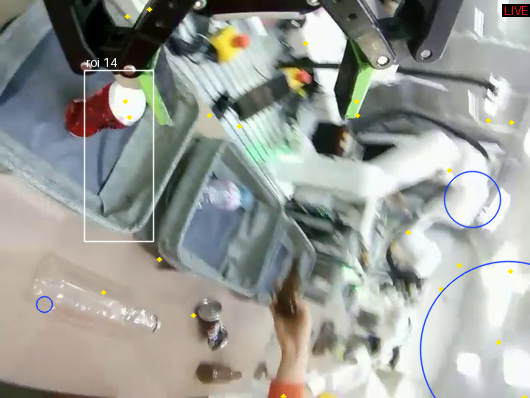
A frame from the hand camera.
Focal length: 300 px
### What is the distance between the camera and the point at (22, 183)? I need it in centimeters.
28.7 cm

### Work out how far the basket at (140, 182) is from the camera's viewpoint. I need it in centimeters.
41.8 cm

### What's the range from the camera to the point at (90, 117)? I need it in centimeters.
28.6 cm

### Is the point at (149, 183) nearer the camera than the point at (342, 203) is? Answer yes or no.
yes

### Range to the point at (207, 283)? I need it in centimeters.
65.1 cm

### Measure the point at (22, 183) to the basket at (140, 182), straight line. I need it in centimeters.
17.6 cm

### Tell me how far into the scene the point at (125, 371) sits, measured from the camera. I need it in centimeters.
46.7 cm

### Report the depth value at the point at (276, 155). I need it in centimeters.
107.7 cm

